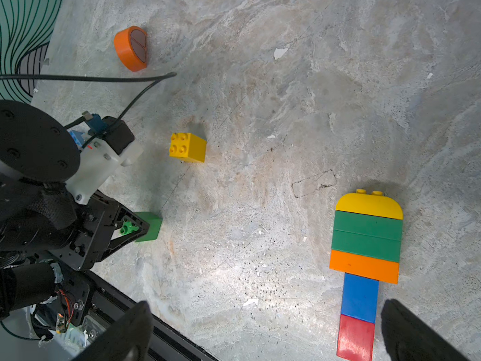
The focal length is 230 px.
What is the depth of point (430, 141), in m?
0.255
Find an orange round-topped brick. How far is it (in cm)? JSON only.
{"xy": [130, 48], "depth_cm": 38.5}
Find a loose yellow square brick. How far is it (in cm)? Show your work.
Location: (187, 147)
Edge pixels: (170, 145), (206, 149)
Size in pixels = sqrt((206 - 170)^2 + (149 - 145)^2) = 36 px
Actual size ≈ 4.9 cm
Distance = focal length * actual size / size in pixels = 230 * 4.9 / 36 = 31.3 cm
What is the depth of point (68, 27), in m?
0.502
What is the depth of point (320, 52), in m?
0.307
